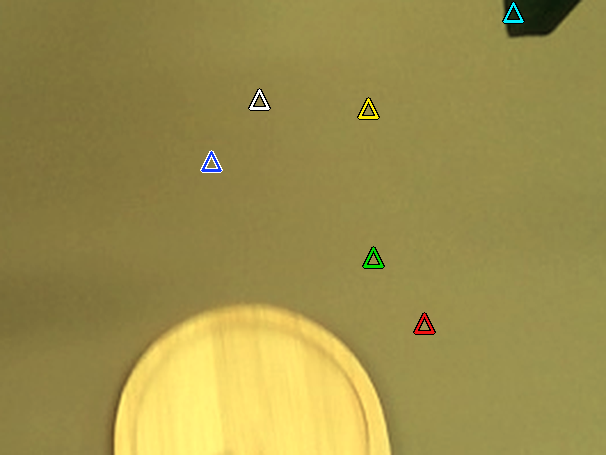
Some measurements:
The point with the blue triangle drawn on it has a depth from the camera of 19.7 inches.
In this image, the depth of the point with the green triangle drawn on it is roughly 19.4 inches.
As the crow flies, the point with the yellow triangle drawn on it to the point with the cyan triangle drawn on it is 14.6 inches.
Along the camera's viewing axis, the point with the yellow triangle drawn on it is 20.7 inches out.
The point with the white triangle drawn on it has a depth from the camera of 20.5 inches.
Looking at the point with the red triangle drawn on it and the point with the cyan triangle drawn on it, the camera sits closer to the point with the cyan triangle drawn on it.
